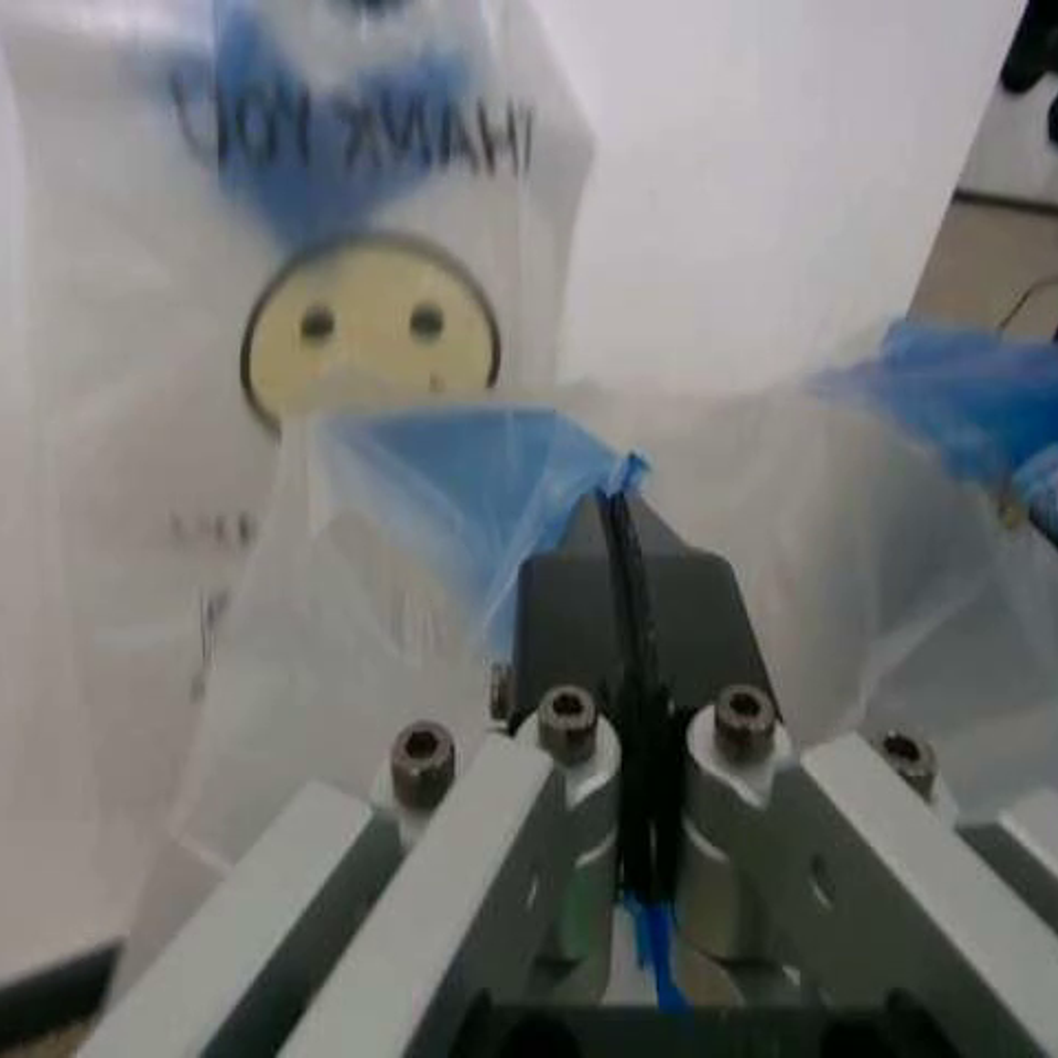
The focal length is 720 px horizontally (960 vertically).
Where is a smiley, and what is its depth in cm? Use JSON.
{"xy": [380, 307], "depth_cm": 37.0}
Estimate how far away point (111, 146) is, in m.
0.29
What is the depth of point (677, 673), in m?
0.10
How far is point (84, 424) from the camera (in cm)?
33.1
